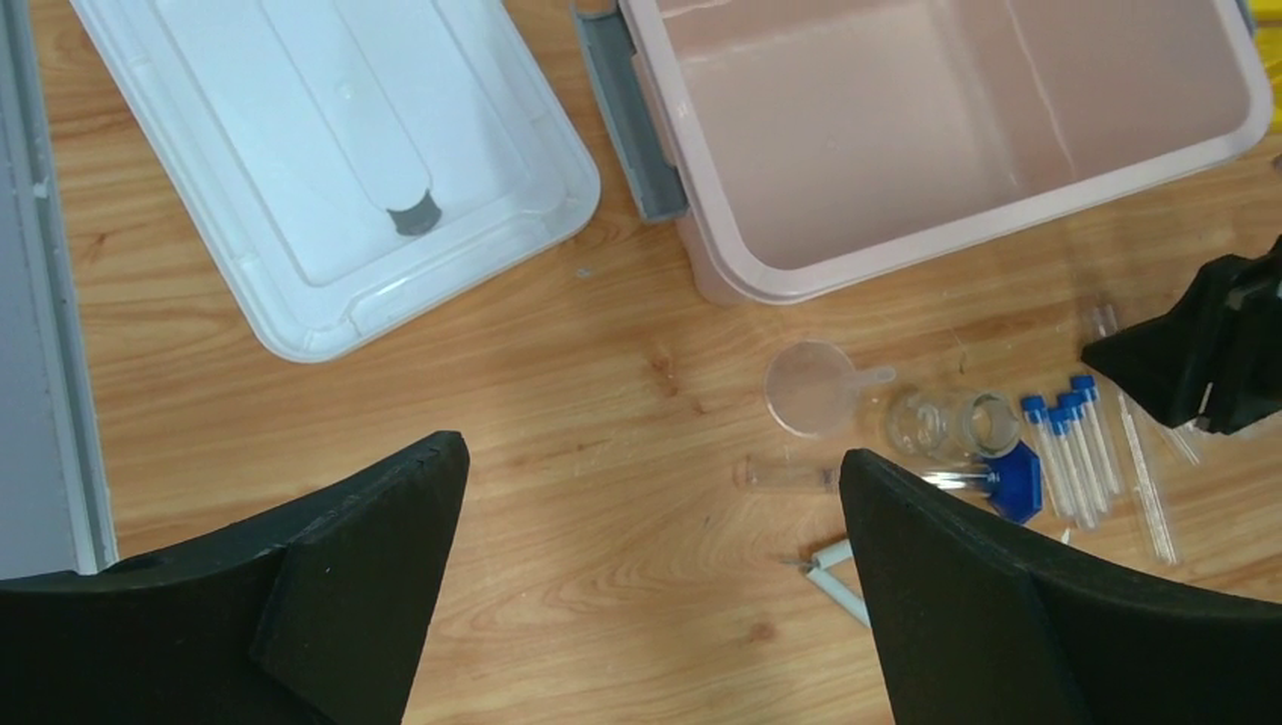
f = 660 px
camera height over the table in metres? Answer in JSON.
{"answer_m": 0.402}

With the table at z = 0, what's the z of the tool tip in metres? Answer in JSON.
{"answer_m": 0.252}

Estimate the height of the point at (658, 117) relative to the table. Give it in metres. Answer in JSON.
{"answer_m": 0.141}

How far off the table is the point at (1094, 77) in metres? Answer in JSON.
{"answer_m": 0.078}

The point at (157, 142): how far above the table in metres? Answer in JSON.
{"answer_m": 0.015}

